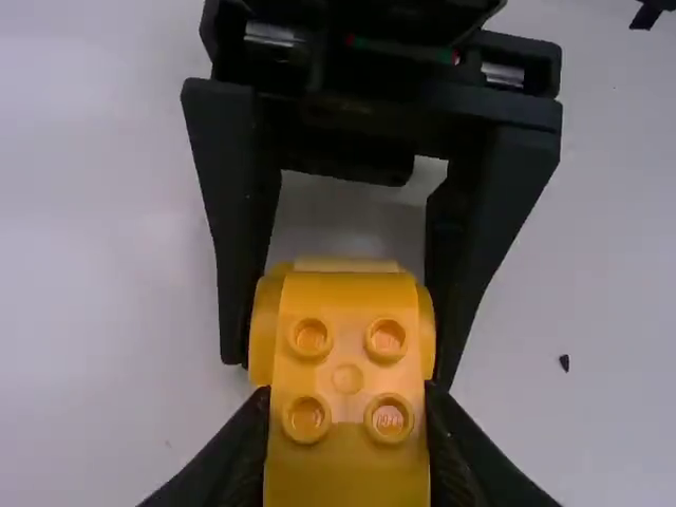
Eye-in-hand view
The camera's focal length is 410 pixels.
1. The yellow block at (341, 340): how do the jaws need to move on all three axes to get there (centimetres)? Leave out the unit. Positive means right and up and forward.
-0.2, 1.8, 0.1
